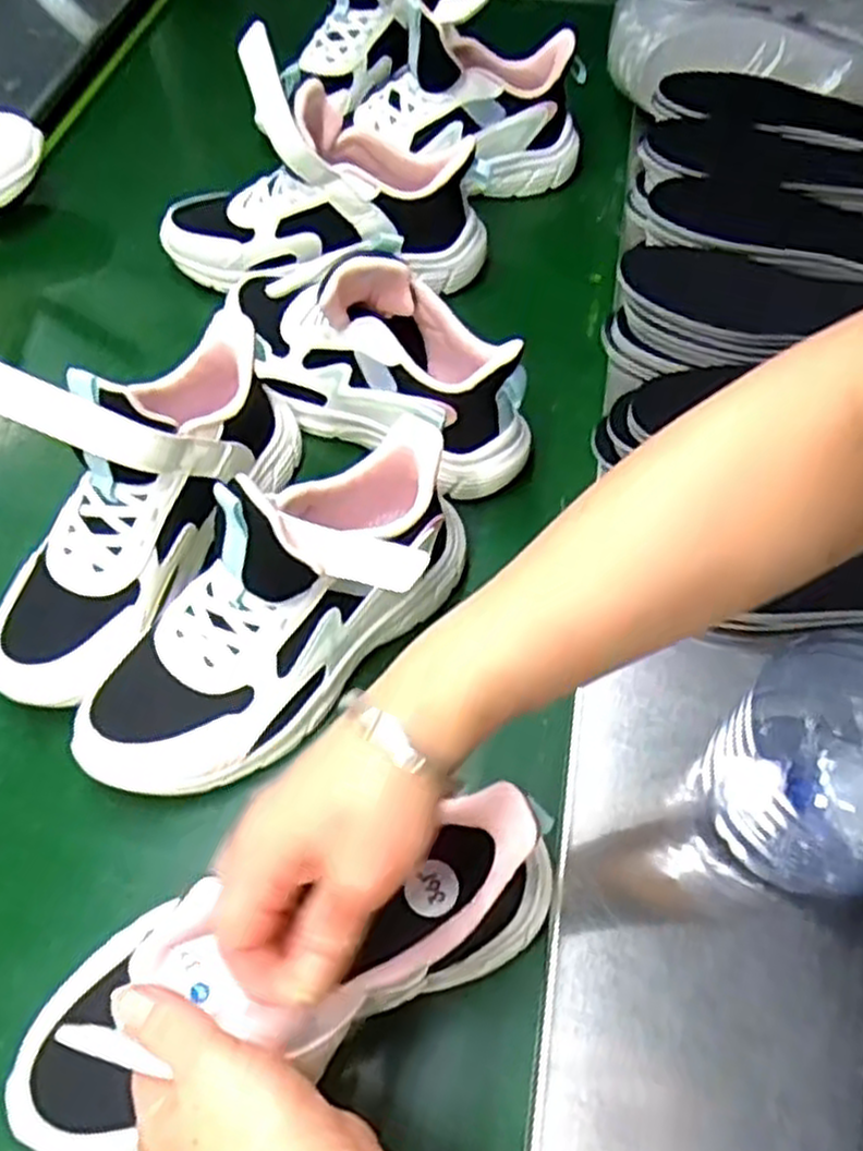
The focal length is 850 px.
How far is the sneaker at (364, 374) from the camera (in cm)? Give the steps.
Opposite edges: (236, 291), (530, 428)
Actual span across the line of sight ≈ 21.5 cm
Span in the image = √((530 - 236)² + (428 - 291)²) = 324 px
Distance = focal length · actual span / span in the image = 850 · 21.5 / 324 = 56.4 cm
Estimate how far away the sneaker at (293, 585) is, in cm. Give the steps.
Opposite edges: (86, 774), (440, 432)
Actual span across the line of sight ≈ 26.5 cm
Span in the image = √((440 - 86)² + (774 - 432)²) = 492 px
Distance = focal length · actual span / span in the image = 850 · 26.5 / 492 = 45.8 cm
